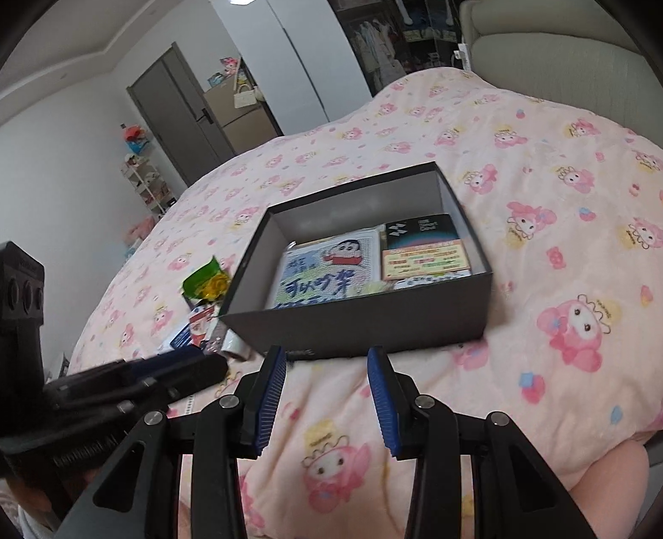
<question>does the spot at pixel <202, 145> sit closer to the lens than the spot at pixel <487, 304> does</question>
<answer>no</answer>
<question>what is distance of the spot at pixel <173, 279> to the camera</question>
<answer>~616 millimeters</answer>
<question>In this picture, how far from the camera is the spot at pixel <177, 208>?</question>
<answer>~1177 millimeters</answer>
<question>For this image, determine the depth of the spot at pixel <326, 287>.</question>
<answer>~348 millimeters</answer>
<question>What's the distance to the spot at pixel <244, 398> from the camera position?</question>
<answer>~79 millimeters</answer>
<question>distance camera the spot at pixel <363, 346></question>
<answer>~284 millimeters</answer>
